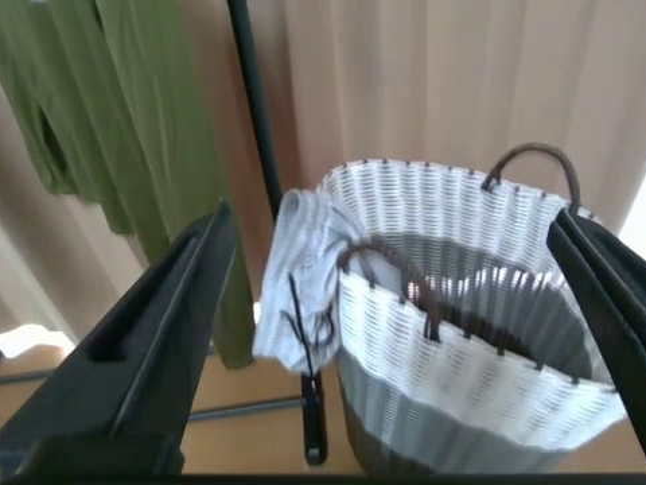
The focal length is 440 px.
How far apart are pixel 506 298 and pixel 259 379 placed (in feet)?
1.691

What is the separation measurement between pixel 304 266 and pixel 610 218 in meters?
0.869

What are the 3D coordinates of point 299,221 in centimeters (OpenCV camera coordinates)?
(-2.4, -2.3, 48.8)

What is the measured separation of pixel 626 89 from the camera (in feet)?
2.541

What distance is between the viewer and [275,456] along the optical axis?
785 mm

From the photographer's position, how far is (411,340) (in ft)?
1.515

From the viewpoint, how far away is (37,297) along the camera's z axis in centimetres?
94.9

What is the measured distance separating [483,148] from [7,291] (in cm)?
100.1

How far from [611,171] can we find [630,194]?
3.70 inches

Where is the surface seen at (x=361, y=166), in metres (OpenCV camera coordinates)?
(0.069, -0.132, 0.752)

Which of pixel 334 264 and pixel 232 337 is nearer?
pixel 334 264

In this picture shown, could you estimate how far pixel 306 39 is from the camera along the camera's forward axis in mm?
708

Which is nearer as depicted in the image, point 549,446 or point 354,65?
point 549,446

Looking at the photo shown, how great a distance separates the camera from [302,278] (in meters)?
0.516

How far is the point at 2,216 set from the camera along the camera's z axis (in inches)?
32.36

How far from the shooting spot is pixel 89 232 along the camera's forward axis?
0.870 meters

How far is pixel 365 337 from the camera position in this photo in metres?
0.520

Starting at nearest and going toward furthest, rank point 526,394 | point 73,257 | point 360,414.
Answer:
point 526,394, point 360,414, point 73,257

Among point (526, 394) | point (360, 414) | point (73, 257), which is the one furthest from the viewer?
point (73, 257)

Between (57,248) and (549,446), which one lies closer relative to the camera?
(549,446)

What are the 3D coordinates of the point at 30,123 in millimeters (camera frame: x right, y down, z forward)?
(-448, -184, 706)

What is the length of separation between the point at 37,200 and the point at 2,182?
56mm

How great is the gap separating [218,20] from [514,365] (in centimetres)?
63.0
